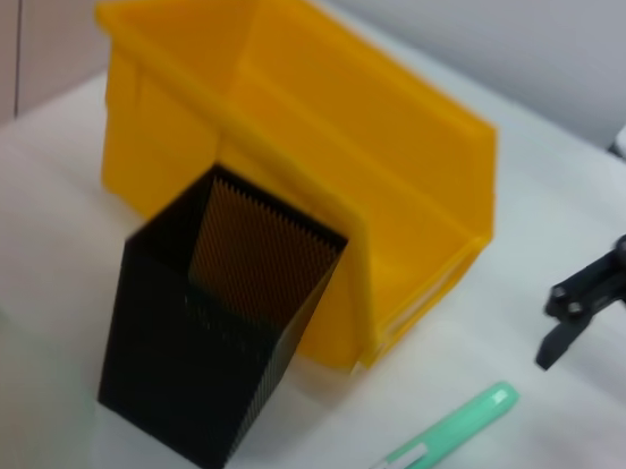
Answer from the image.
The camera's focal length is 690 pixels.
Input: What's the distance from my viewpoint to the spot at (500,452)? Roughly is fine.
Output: approx. 0.39 m
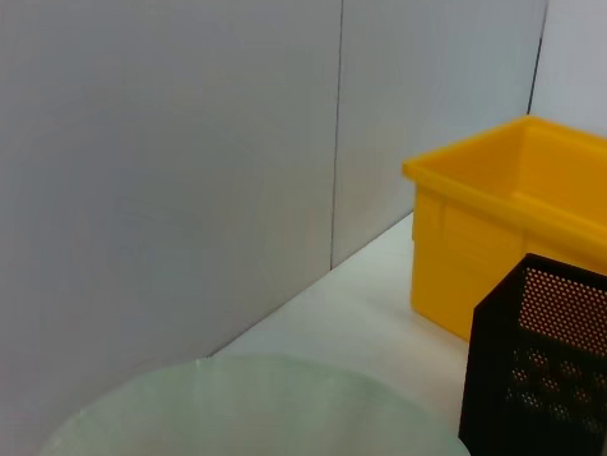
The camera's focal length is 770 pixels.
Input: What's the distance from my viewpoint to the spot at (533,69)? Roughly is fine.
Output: approx. 0.87 m
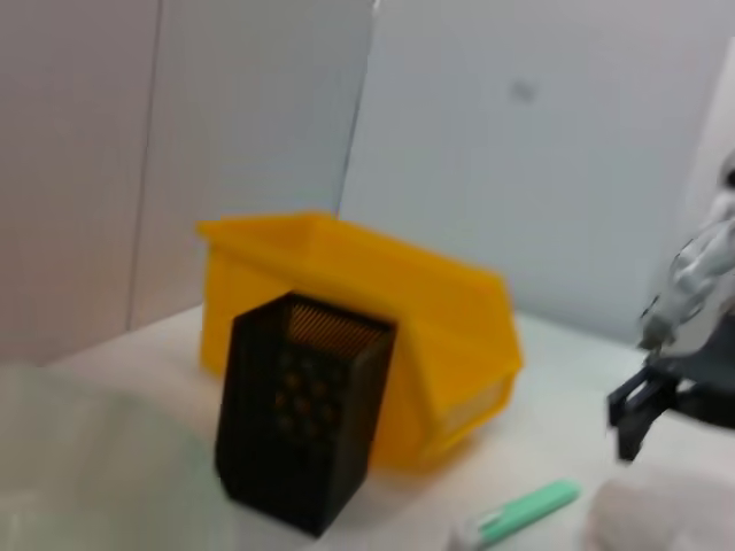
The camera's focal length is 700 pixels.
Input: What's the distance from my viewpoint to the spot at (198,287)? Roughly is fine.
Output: approx. 0.65 m
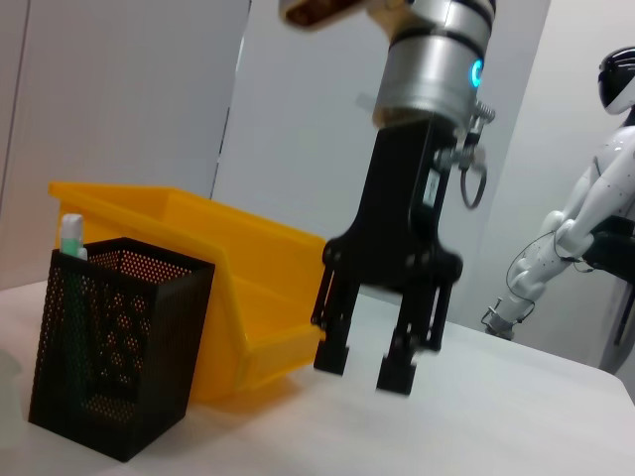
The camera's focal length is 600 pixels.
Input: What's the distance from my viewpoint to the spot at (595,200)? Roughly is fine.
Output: approx. 1.74 m
